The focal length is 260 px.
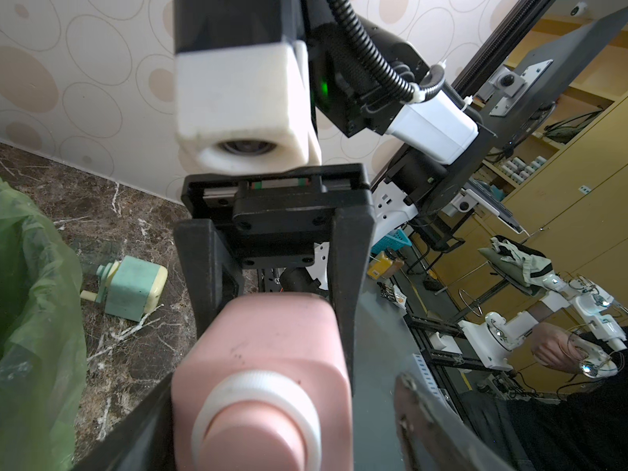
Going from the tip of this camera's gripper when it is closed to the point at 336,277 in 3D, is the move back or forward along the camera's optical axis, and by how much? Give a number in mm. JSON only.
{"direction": "forward", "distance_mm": 31}

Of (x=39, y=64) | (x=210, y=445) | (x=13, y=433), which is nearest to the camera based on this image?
(x=210, y=445)

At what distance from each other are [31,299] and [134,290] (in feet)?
0.744

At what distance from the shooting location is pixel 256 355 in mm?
77

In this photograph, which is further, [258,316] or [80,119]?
[80,119]

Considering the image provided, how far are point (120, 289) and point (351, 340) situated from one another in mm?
351

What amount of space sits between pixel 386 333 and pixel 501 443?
0.413 metres

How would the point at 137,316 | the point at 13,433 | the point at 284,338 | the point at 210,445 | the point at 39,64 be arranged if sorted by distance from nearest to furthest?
1. the point at 210,445
2. the point at 284,338
3. the point at 13,433
4. the point at 137,316
5. the point at 39,64

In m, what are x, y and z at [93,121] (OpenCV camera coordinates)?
(-0.468, -0.227, 0.515)

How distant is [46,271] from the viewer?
0.478 feet

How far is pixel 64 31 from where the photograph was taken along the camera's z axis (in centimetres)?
42.2

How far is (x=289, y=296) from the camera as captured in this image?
0.396 ft

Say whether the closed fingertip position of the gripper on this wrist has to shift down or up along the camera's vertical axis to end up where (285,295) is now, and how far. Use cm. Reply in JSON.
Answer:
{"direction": "up", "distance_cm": 2.4}

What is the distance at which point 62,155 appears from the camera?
539 mm

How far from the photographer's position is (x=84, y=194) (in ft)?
1.544

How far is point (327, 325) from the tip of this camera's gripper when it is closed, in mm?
23

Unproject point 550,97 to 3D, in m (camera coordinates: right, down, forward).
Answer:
(0.409, -0.226, 0.499)

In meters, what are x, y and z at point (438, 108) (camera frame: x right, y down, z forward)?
(0.123, -0.120, 0.278)

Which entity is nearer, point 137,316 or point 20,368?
point 20,368

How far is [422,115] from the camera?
270mm

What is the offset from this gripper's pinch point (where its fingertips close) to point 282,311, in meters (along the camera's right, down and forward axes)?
(-0.004, -0.022, 0.010)

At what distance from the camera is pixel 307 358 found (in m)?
0.076

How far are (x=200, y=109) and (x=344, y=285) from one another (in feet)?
0.300

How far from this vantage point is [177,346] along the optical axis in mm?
396

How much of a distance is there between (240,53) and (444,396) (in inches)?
33.74

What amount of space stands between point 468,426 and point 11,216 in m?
0.930

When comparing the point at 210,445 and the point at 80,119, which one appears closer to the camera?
the point at 210,445
